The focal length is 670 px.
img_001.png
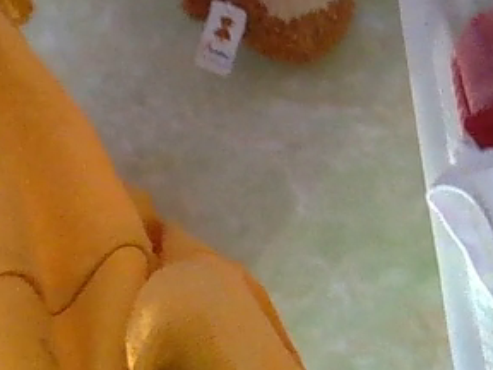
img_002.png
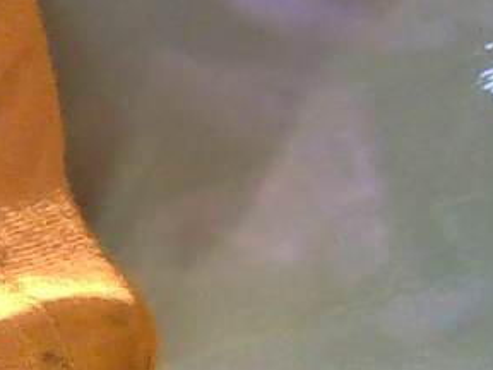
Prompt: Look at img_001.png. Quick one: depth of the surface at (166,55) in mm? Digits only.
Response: 614

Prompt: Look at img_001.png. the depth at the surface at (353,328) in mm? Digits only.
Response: 485

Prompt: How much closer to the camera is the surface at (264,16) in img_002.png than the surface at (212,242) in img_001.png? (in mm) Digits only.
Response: 457

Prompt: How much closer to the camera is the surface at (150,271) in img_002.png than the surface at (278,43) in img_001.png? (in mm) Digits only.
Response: 437

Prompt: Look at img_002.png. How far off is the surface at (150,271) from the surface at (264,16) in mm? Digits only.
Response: 39

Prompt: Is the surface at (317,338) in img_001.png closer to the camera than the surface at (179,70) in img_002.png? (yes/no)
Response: No.

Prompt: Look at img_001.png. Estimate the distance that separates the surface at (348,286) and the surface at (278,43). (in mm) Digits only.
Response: 192

